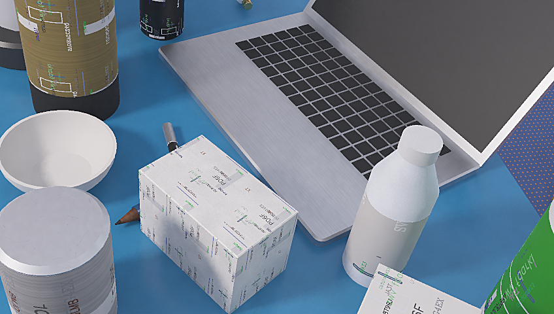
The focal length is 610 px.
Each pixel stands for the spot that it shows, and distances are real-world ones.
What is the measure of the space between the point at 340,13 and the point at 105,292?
49.1cm

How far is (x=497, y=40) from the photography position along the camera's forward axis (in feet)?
2.113

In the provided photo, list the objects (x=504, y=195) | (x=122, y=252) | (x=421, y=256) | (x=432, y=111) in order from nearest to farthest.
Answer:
(x=122, y=252) → (x=421, y=256) → (x=504, y=195) → (x=432, y=111)

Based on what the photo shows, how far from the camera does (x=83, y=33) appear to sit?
549mm

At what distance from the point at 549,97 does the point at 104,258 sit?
7.760ft

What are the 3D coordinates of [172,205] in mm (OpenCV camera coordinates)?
(-80, 37, 472)

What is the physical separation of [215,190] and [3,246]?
160 millimetres

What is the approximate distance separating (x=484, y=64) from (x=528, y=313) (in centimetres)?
31.4

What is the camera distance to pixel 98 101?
611 millimetres

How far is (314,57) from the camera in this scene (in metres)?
0.744

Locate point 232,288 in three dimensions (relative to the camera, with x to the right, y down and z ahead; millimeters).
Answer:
(-33, 100, 465)

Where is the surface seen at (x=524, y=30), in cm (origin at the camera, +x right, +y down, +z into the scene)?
(25.3, -13.0, 62.7)

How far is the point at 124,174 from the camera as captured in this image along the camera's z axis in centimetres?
58.3

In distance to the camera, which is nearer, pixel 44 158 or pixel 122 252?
pixel 122 252

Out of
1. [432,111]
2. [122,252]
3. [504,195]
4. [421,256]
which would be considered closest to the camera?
[122,252]

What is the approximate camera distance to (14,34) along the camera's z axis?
2.161 feet

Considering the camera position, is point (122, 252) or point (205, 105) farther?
point (205, 105)

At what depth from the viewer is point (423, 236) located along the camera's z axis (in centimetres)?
57.8

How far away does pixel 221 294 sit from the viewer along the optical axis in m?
0.482

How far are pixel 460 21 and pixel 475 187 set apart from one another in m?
0.184

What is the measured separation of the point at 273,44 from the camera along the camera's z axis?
29.59 inches

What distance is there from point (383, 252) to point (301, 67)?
303 mm

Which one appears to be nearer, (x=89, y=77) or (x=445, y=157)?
(x=89, y=77)
